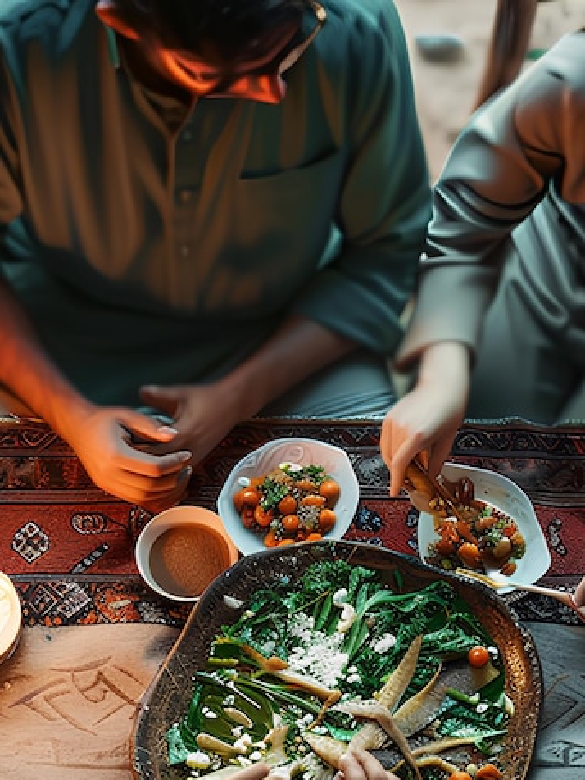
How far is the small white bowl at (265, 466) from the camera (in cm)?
267.4
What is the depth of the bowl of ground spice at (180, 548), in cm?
261.4
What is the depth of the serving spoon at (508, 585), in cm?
261.9
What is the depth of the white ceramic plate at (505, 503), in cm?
268.6
